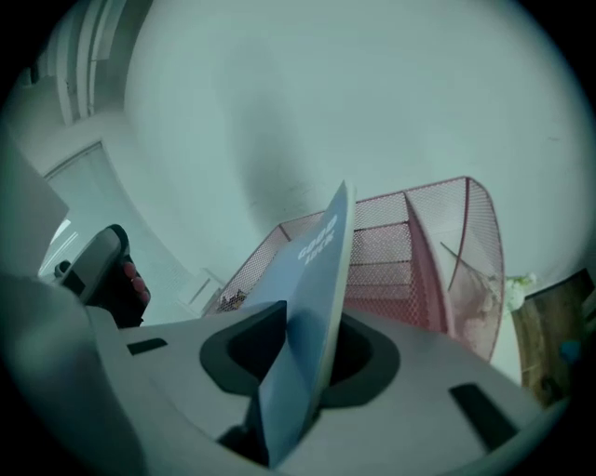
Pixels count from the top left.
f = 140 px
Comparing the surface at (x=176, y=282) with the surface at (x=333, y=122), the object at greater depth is the surface at (x=176, y=282).
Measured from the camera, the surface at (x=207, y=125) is 37.6cm away.
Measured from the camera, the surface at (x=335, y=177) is 37.0cm away.
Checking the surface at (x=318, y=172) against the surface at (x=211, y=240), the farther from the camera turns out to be the surface at (x=211, y=240).
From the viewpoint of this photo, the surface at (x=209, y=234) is 75.8cm away.
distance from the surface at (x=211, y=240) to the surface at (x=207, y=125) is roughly 63.2cm
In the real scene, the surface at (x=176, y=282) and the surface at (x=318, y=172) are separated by 130.0cm, point to point.
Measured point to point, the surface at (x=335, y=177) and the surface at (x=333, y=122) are 14.4cm apart.
